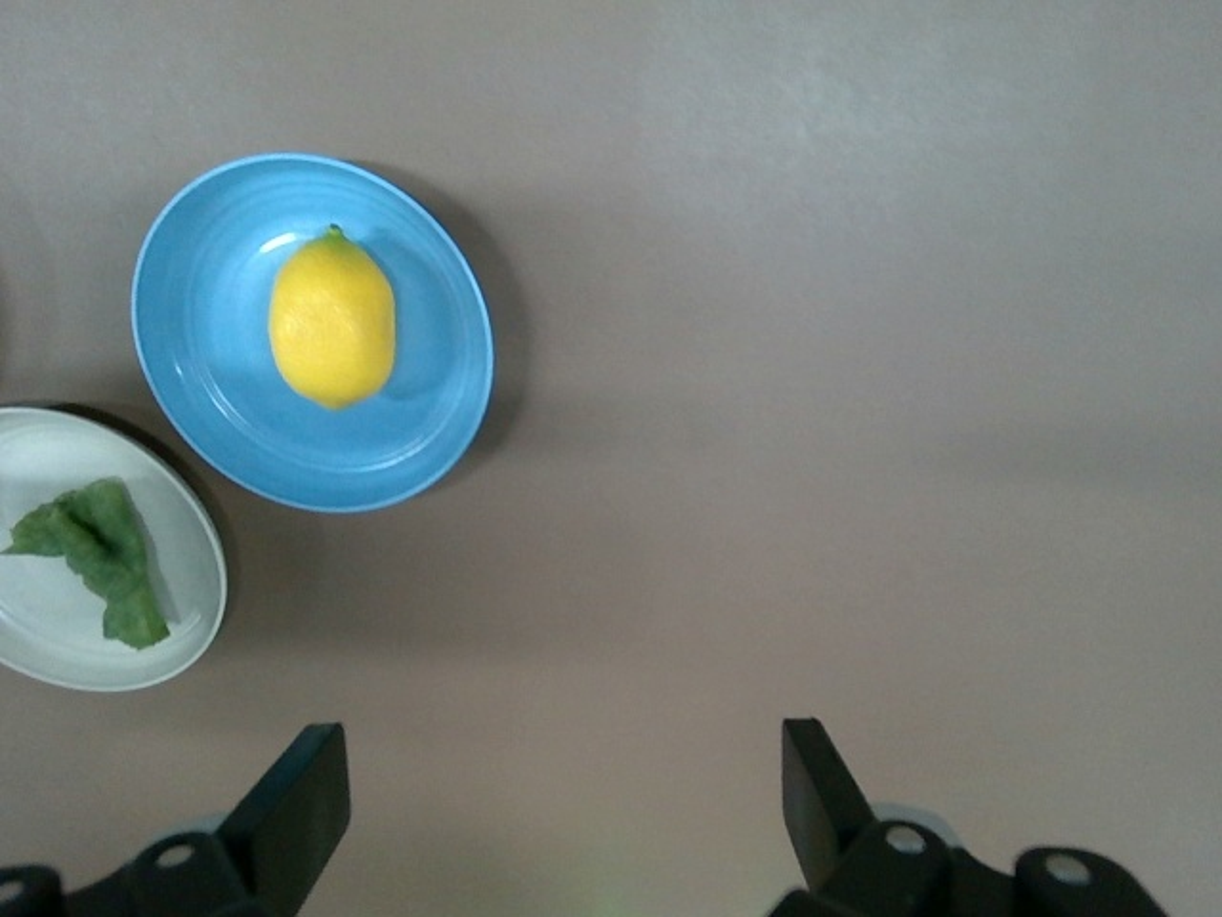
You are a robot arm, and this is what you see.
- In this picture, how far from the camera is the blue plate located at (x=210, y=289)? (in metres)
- About 0.403 metres.
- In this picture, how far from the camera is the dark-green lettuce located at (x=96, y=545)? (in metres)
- About 0.448 metres.
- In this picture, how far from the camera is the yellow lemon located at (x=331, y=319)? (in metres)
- About 0.355 metres.
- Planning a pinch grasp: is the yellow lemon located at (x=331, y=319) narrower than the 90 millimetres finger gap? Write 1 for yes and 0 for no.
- 1
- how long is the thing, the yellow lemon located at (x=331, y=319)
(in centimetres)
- About 9.0 centimetres.
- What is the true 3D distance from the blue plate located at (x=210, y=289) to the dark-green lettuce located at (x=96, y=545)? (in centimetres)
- About 18.0 centimetres.
